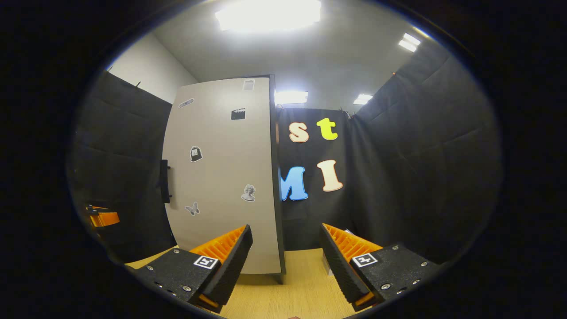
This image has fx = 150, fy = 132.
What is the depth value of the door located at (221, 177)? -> 12.9 in.
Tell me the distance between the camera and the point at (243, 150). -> 13.4 in.
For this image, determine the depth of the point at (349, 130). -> 39.8 in.
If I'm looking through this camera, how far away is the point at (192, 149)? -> 13.1 in.
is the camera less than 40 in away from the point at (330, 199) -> Yes.
